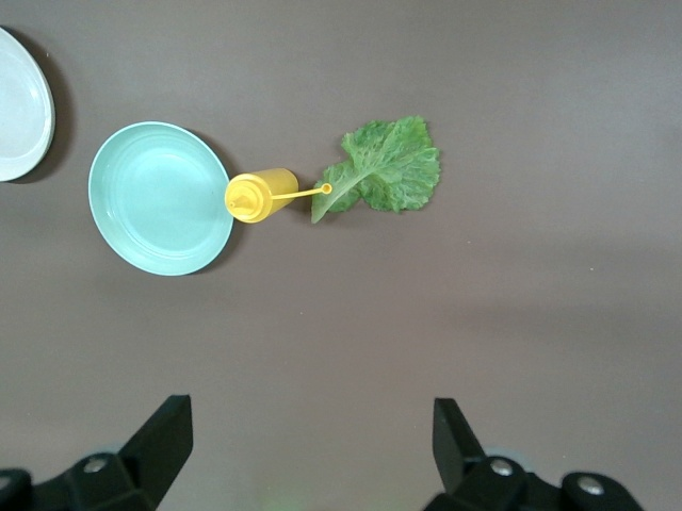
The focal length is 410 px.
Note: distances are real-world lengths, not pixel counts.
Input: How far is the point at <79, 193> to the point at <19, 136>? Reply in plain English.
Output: The distance from the point at <79, 193> to the point at <19, 136> is 3.8 inches.
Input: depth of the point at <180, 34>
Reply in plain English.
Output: In this image, the depth of the point at <180, 34> is roughly 19.6 inches.
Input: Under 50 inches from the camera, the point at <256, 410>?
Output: yes
